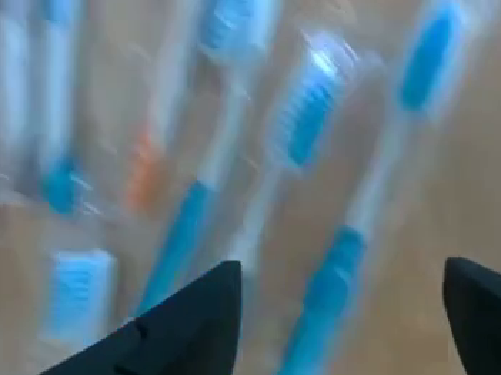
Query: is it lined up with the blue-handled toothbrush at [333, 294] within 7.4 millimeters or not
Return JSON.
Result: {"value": false}
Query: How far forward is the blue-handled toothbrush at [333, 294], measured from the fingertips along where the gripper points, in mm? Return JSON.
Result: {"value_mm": 24}
